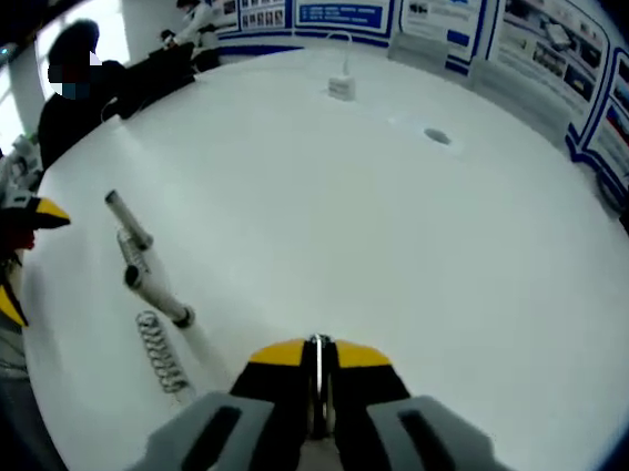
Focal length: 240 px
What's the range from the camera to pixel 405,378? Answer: roughly 10.9 cm
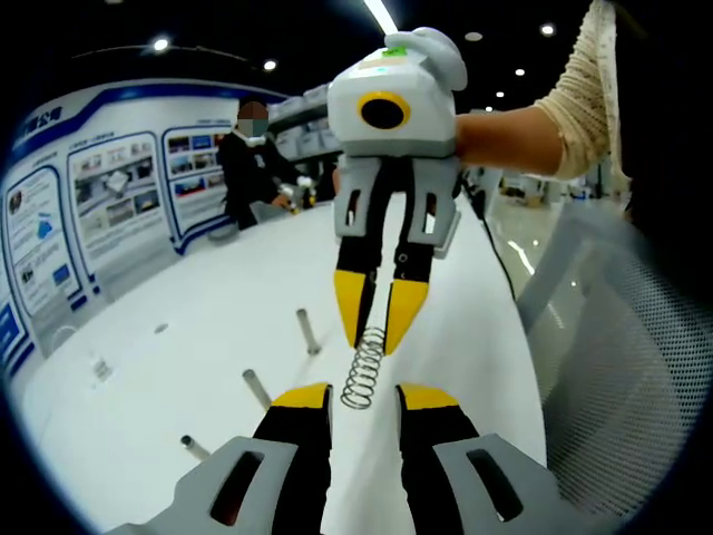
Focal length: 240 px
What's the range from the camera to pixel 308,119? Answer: roughly 245.1 cm
